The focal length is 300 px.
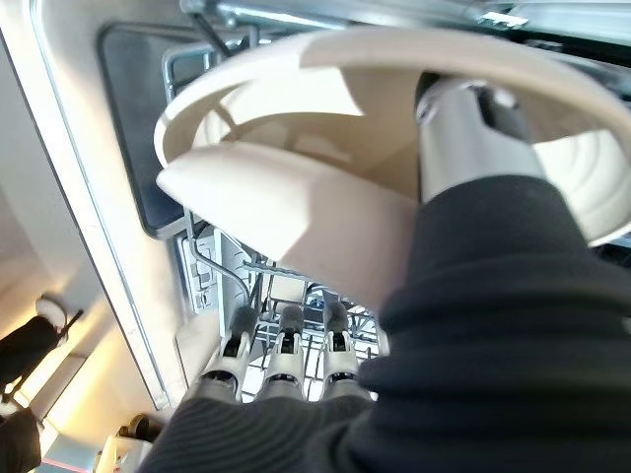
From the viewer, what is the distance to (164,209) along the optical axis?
281mm

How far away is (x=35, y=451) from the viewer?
112.1 cm

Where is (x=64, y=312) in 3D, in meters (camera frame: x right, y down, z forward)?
(-1.152, 0.330, 1.402)

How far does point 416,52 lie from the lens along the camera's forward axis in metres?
0.068

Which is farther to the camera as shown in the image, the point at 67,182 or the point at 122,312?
the point at 122,312

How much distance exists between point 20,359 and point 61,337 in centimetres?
20.9

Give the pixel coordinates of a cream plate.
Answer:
(325, 149)

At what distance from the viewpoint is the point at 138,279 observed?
0.312 m

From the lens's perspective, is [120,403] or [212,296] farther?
[120,403]

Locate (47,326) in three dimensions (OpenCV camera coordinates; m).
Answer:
(-1.164, 0.373, 1.323)

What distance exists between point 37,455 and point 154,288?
4.600 feet

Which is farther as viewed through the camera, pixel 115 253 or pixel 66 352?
pixel 66 352

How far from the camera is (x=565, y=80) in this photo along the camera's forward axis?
6.8 centimetres

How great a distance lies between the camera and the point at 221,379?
0.097 meters

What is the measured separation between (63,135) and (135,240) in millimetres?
113

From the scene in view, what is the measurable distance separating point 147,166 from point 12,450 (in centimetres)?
149.0

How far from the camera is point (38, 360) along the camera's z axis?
1.244m

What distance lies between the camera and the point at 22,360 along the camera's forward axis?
1.175 meters
